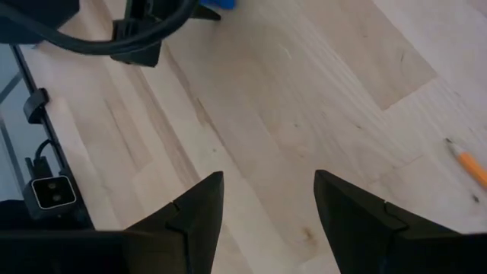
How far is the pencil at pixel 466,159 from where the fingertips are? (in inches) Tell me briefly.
Looks like 6.8 inches.
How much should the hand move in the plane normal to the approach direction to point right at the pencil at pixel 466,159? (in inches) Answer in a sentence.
You'd move 6.2 inches to the right and 0.9 inches down.
